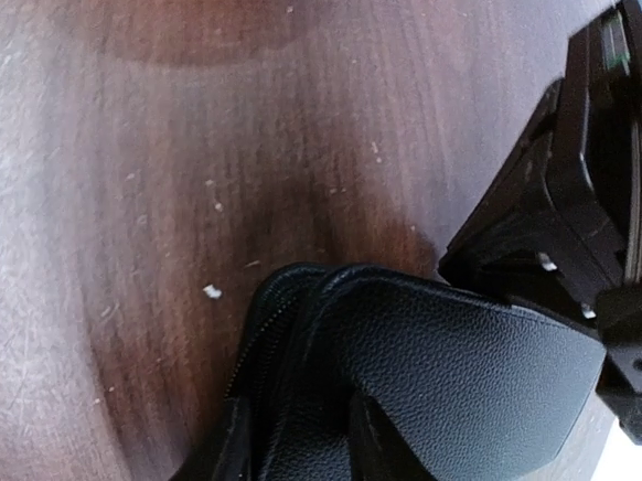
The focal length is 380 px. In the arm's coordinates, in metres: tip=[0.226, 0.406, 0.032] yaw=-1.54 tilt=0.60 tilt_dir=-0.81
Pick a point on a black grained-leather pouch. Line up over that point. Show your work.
Black grained-leather pouch: at (378, 373)
Going straight down, the gripper lands at: (300, 414)
Offset right in the picture ≈ 0.023 m
Offset up in the picture ≈ 0.007 m
Picture right, in the arm's axes = (cos(yaw), sin(yaw)) = (cos(-1.54), sin(-1.54)) = (0.031, -1.000)
Picture up, in the arm's axes = (-sin(yaw), cos(yaw)) = (1.000, 0.031)
Move = offset right × picture right + offset up × picture up = 0.023 × (0.031, -1.000) + 0.007 × (1.000, 0.031) = (0.008, -0.023) m
New position = tip + move = (0.226, 0.406) + (0.008, -0.023) = (0.234, 0.383) m
Length of the move = √(0.008² + (-0.023)²) = 0.024 m
Already lined up (within 0.02 m)? 0.024 ≥ 0.02, so no
